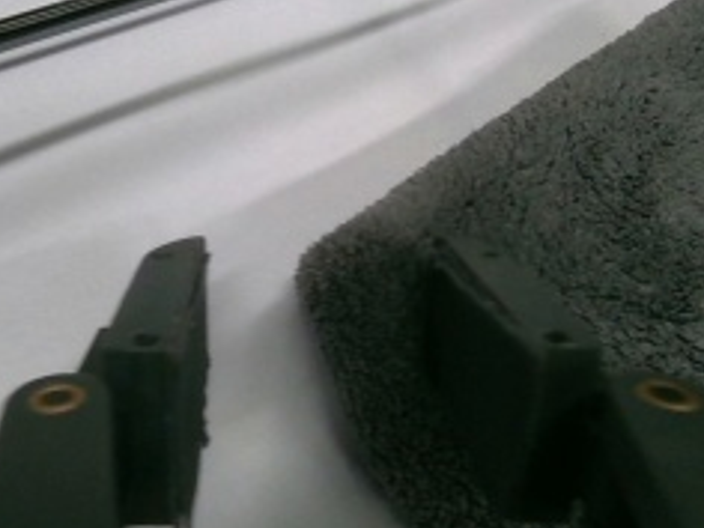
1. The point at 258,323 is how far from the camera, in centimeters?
12.1 centimeters
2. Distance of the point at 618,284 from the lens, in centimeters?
11.2 centimeters
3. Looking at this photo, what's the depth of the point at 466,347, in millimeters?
89 millimeters
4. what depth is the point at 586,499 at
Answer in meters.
0.075 meters
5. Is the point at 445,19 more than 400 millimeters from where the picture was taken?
no
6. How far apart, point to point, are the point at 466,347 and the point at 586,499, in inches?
0.9 inches
